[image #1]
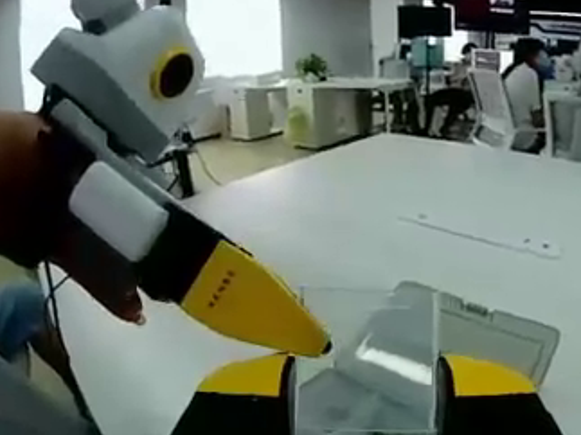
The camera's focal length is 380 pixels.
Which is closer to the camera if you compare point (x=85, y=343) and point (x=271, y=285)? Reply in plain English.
Should be point (x=271, y=285).
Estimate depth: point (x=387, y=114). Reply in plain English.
The camera is 4.32 m from point (x=387, y=114).
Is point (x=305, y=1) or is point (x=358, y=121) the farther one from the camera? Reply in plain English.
point (x=305, y=1)
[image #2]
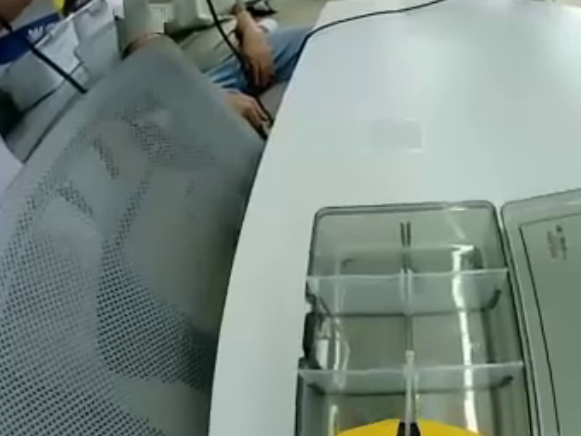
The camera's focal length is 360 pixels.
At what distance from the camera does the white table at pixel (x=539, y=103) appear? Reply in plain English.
It's 0.32 m away.
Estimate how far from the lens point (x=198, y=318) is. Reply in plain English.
It's about 0.29 m away.
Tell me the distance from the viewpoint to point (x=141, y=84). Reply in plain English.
Its depth is about 0.29 m.
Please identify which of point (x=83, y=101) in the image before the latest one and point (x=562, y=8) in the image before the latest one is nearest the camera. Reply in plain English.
The closer one is point (x=83, y=101) in the image before the latest one.
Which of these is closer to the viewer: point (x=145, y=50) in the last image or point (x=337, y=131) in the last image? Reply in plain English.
Should be point (x=145, y=50) in the last image.
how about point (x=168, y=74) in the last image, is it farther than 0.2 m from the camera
yes
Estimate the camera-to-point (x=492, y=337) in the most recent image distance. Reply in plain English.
Depth: 0.19 m.
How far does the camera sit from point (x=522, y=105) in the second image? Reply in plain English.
Looks like 0.32 m.
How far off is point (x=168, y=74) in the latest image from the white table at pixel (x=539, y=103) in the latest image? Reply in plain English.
They're about 0.39 m apart.
